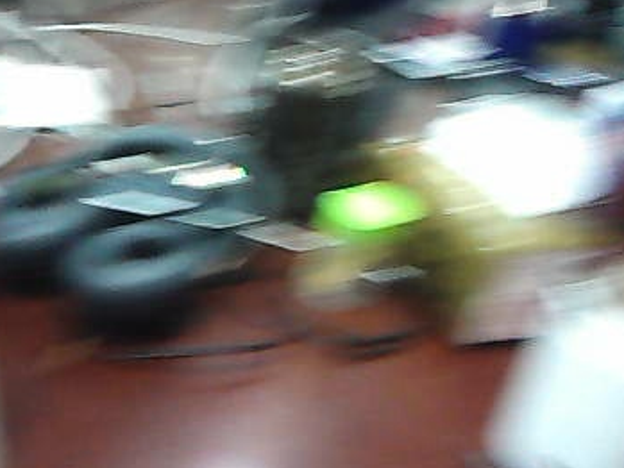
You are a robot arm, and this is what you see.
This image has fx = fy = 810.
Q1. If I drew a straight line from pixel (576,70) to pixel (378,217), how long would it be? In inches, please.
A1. 37.8in

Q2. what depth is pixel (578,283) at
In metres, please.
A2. 0.614m

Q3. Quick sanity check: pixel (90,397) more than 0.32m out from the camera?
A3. Yes

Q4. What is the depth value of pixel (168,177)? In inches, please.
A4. 25.1in

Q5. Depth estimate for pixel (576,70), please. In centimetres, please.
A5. 138.9cm

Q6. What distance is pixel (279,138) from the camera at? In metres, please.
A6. 0.639m

